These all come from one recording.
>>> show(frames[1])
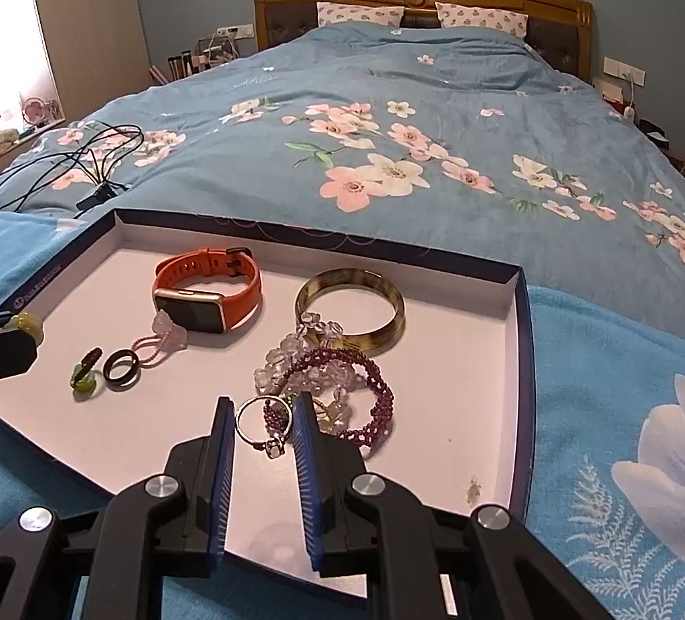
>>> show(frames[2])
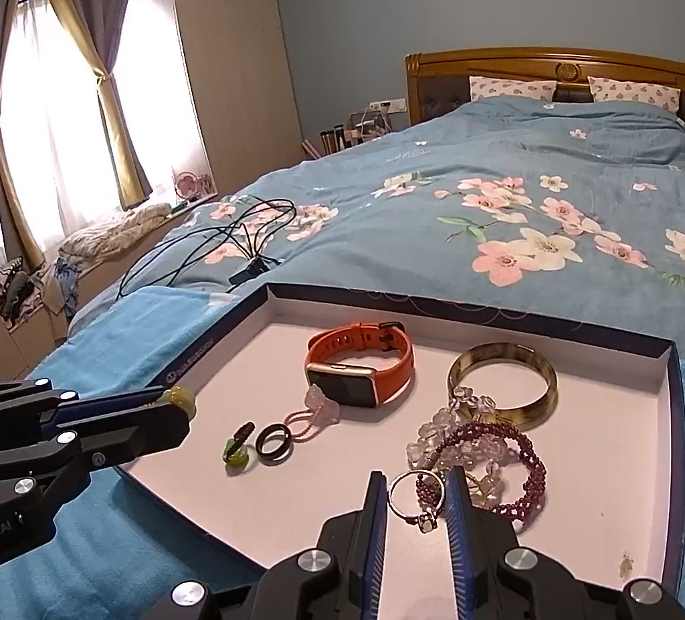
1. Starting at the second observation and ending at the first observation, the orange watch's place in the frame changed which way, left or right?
left
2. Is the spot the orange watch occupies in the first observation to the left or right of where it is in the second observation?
left
